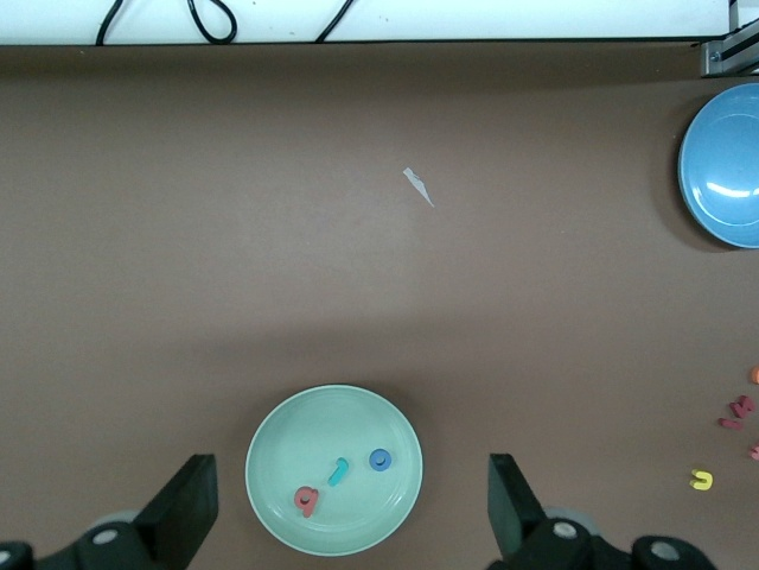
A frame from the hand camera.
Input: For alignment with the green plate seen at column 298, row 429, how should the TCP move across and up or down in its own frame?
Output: left 8.8 centimeters, down 12.8 centimeters
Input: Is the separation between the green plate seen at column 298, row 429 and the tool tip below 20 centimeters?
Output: no
